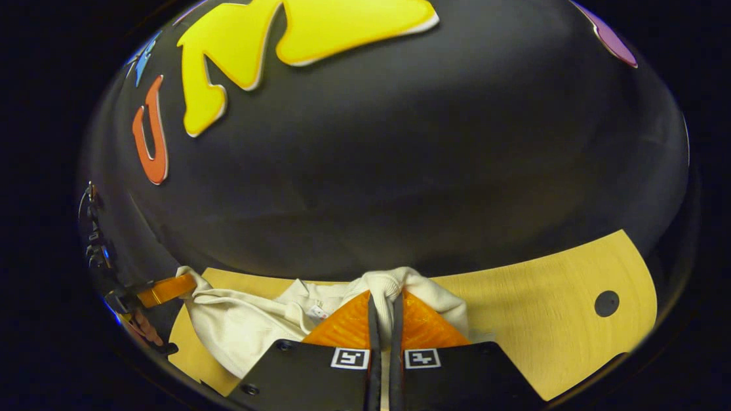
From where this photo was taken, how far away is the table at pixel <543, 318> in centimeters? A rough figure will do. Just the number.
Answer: 16
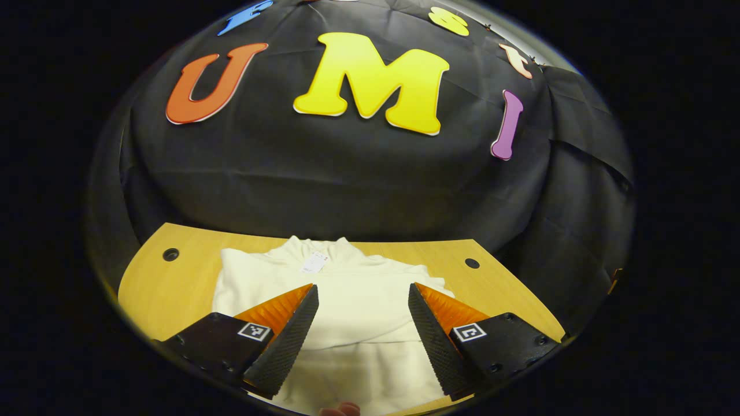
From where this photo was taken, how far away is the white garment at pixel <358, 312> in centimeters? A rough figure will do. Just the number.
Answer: 25
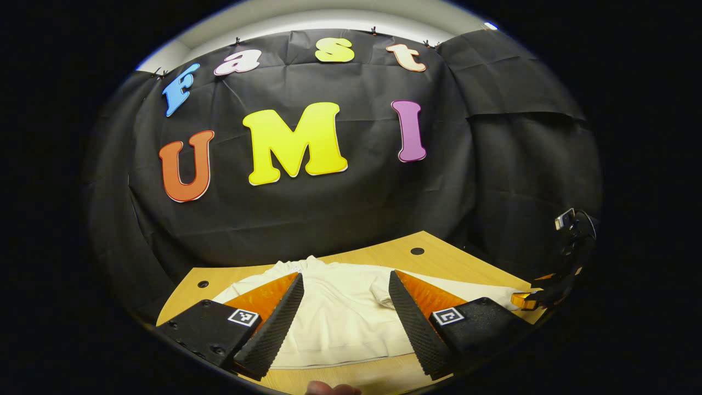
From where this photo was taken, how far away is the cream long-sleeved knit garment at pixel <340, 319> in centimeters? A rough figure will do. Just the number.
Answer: 29
